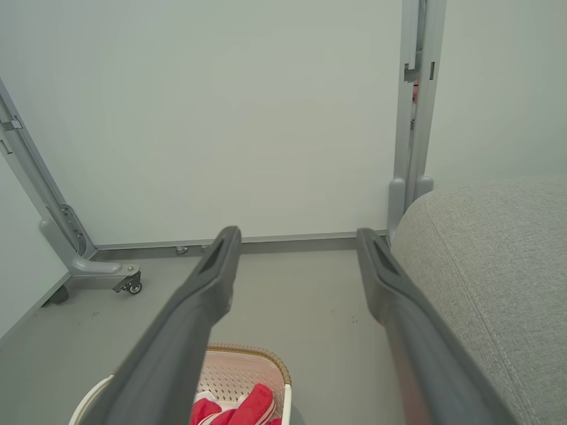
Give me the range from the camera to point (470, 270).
12.1 inches

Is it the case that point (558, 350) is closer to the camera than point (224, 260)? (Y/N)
N

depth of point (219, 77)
25.4 inches

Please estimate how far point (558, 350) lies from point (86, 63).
36.1 inches

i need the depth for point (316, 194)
30.4 inches

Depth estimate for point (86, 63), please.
25.7 inches

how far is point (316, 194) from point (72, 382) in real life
28.0 inches

